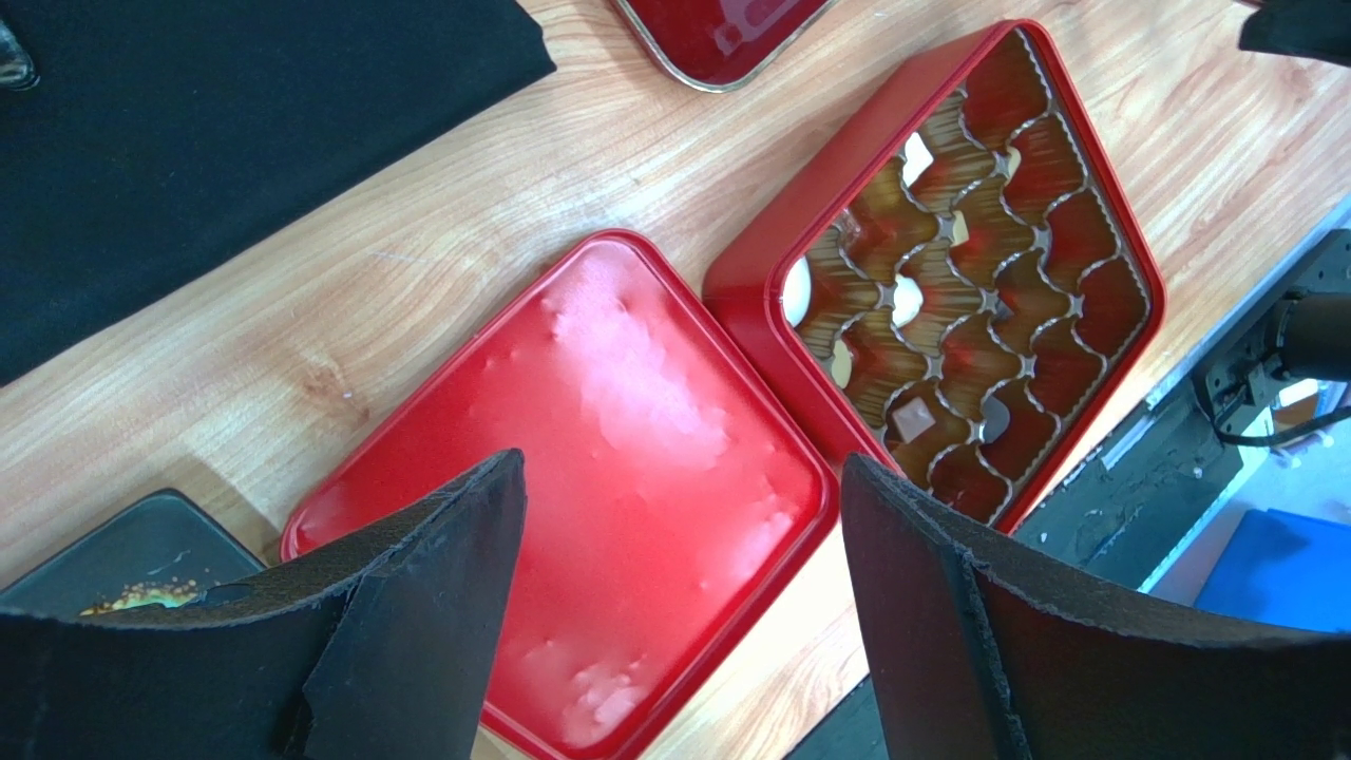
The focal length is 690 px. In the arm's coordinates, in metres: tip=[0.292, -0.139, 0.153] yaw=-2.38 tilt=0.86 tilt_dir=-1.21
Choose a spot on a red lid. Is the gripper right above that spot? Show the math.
Red lid: at (603, 381)
Spot straight below the gripper: (539, 398)
Gap right in the picture ~ 0.027 m
Gap up in the picture ~ 0.007 m
Picture right, in the arm's axes = (cos(yaw), sin(yaw)) = (cos(-2.38), sin(-2.38)) = (-0.724, -0.690)
Picture up, in the arm's axes = (-sin(yaw), cos(yaw)) = (0.690, -0.724)
Move = gap right * picture right + gap up * picture up = 0.027 * (-0.724, -0.690) + 0.007 * (0.690, -0.724) = (-0.015, -0.024) m
New position = tip + move = (0.292, -0.139) + (-0.015, -0.024) = (0.277, -0.163) m
Length of the move = sqrt((-0.015)**2 + (-0.024)**2) = 0.028 m
Lined up (within 0.02 m)? 0.028 >= 0.02, so no
